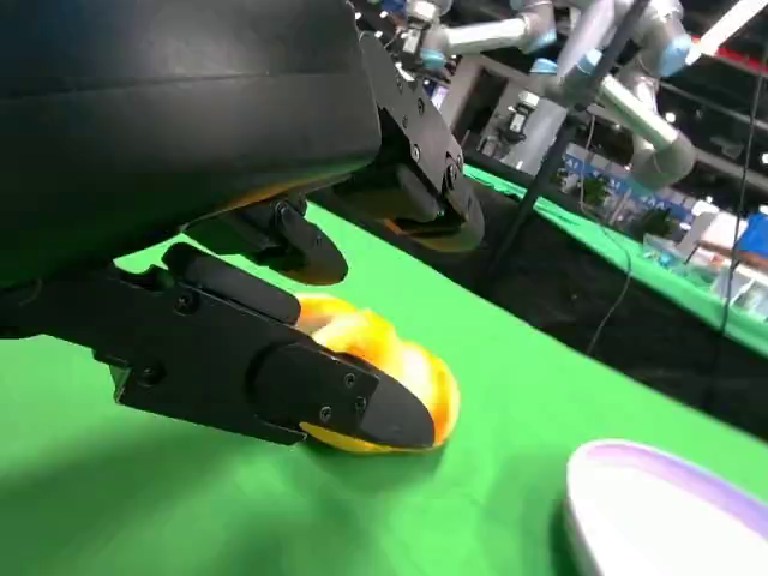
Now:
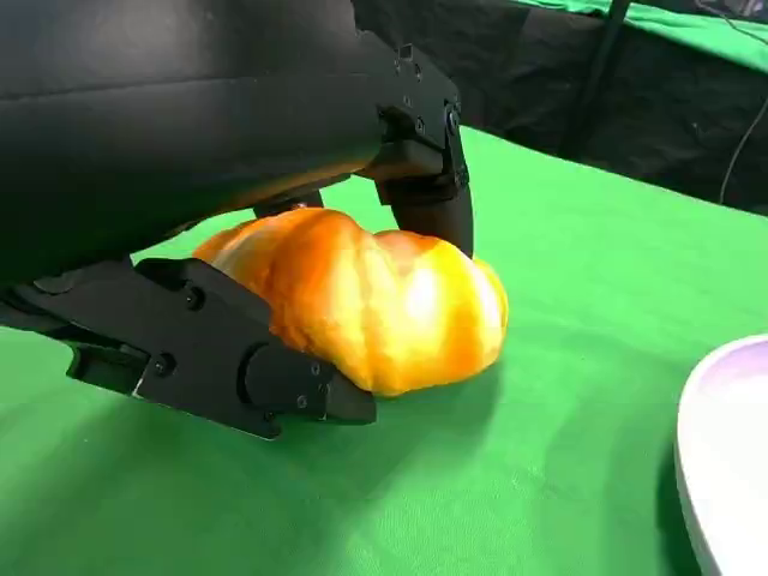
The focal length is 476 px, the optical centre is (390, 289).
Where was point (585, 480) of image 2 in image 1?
[507, 513]
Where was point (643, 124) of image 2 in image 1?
[538, 287]
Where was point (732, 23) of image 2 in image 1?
[604, 229]
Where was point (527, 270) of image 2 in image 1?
[463, 375]
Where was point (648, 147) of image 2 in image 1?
[539, 305]
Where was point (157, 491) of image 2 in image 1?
[231, 469]
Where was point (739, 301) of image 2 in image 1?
[601, 425]
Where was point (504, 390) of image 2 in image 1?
[453, 450]
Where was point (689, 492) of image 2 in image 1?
[574, 512]
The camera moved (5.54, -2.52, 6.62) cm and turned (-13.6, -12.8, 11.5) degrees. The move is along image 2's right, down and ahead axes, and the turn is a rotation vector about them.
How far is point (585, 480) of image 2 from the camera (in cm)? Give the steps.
Match in image 1: (507, 513)
Lens distortion: small
Without the rotation = (507, 513) rotated by (13.6, 12.8, -11.5) degrees = (648, 363)
Disparity in y = 363 - 480 = -117 px
Pixels from centre = 363 - 289 = 74 px
Depth = (focal length × move down - pixels from centre × move ahead) / disparity = (476 × (-2.52) - 74 × 6.62) / (-117) = (-1199.52 - 489.88) / (-117) = -1689.4 / (-117) = 14.4 cm
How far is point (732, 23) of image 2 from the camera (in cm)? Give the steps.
Match in image 1: (604, 229)
Lens distortion: small
Without the rotation = (604, 229) rotated by (13.6, 12.8, -11.5) degrees = (739, 25)
Disparity in x = 739 - 732 = 7 px, too small to triangulate
Depth by eye ≈ 78.2 cm
